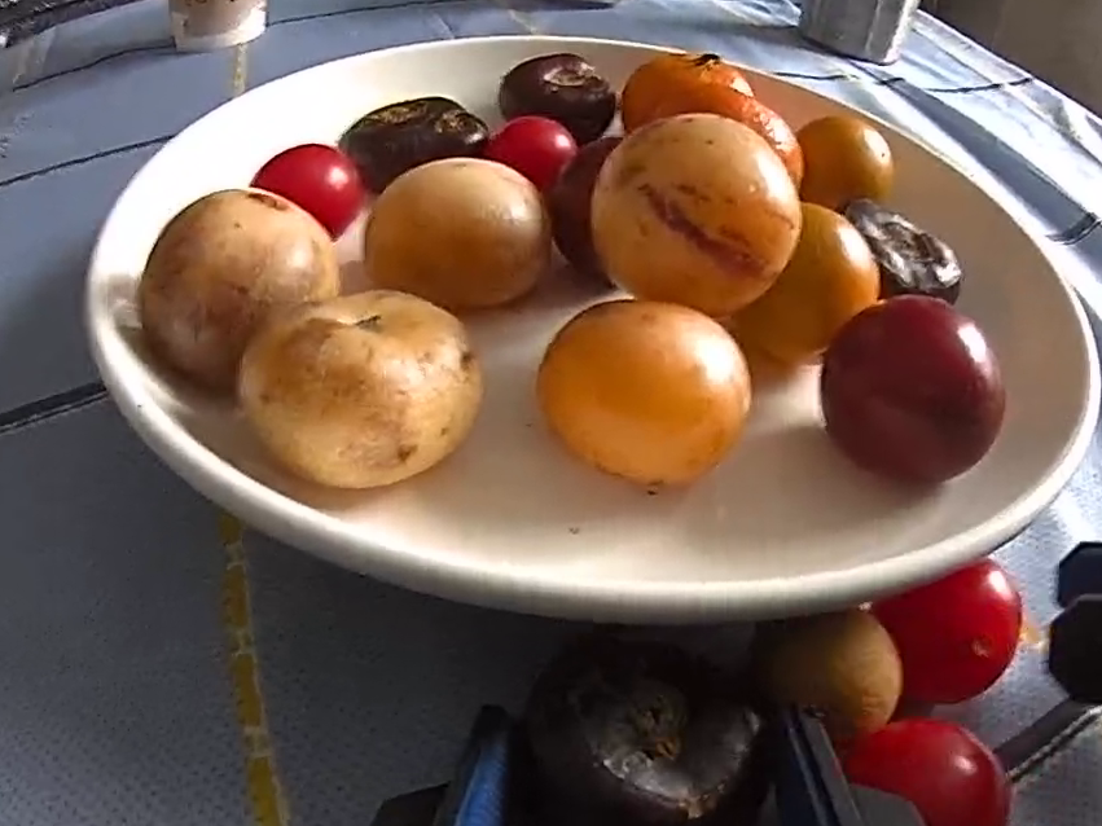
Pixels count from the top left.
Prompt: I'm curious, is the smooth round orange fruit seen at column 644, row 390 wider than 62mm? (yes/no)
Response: no

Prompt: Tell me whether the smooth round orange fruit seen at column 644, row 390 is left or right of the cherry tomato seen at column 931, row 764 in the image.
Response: left

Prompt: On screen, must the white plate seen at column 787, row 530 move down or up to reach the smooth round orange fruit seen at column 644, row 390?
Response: up

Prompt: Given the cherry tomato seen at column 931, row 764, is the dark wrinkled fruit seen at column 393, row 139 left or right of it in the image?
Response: left

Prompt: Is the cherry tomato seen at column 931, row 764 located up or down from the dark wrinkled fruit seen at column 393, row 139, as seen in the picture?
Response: down

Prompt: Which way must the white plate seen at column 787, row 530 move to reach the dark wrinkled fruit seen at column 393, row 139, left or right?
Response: left

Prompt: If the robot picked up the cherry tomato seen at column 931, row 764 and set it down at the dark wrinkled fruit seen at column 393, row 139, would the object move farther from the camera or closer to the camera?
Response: farther

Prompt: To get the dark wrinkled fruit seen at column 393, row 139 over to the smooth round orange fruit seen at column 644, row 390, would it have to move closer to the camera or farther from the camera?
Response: closer

